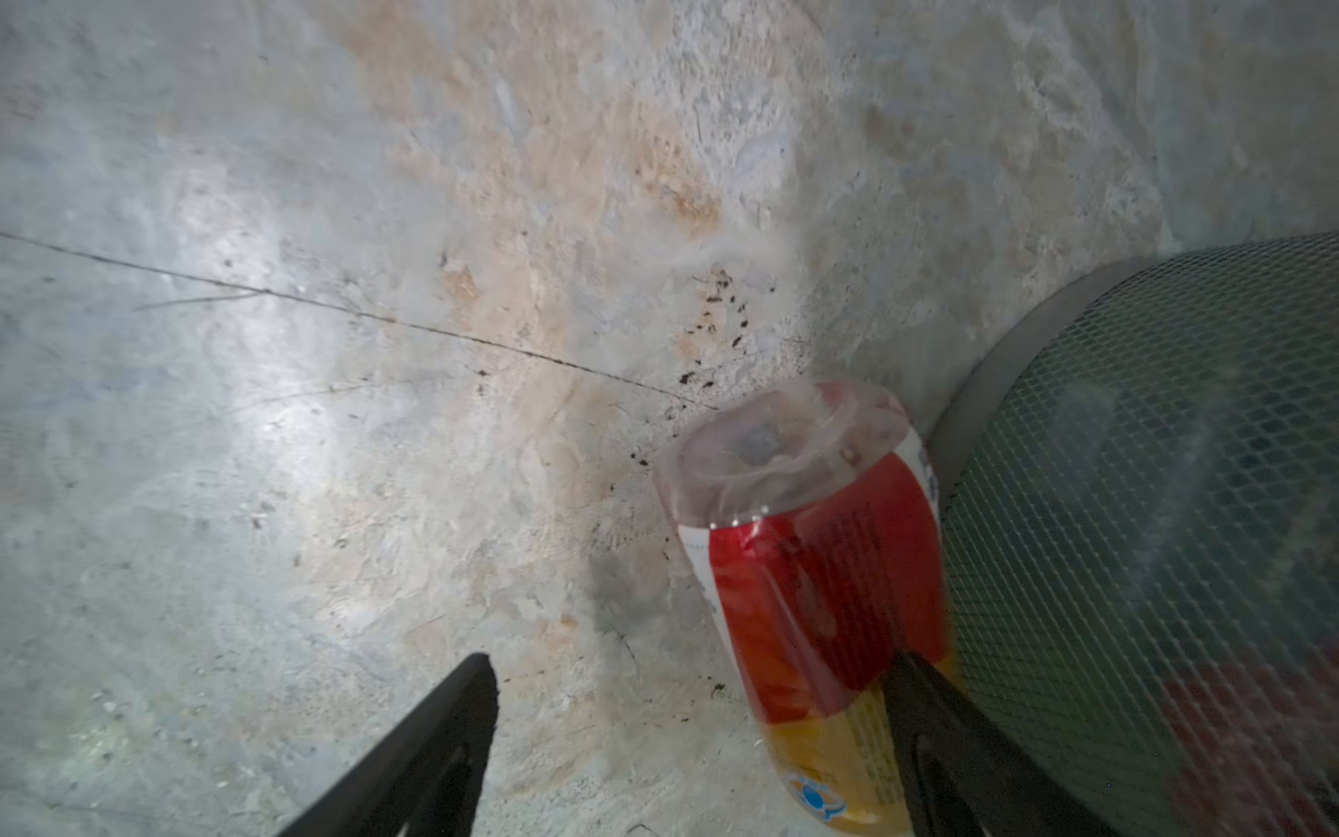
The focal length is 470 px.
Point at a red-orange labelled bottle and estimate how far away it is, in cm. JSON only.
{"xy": [812, 581], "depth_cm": 8.7}
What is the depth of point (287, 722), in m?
0.12
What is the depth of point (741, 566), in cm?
8.6
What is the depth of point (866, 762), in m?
0.10
